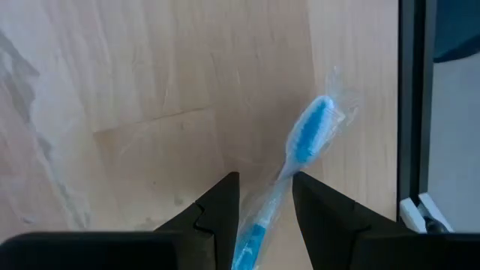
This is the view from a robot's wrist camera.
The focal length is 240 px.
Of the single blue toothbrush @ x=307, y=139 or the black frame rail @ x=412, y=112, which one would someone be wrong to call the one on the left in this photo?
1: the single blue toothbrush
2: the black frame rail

2: the black frame rail

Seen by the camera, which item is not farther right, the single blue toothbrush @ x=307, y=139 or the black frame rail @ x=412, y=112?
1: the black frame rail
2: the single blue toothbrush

2: the single blue toothbrush

